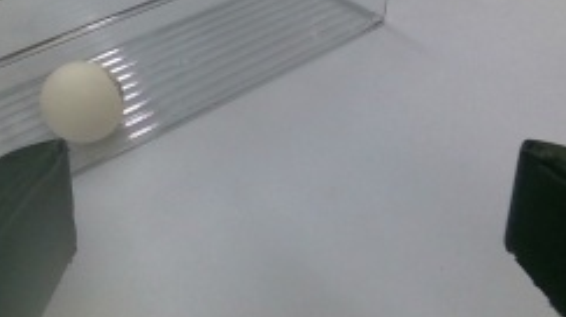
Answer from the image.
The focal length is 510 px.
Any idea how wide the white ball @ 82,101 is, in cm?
3.8 centimetres, roughly.
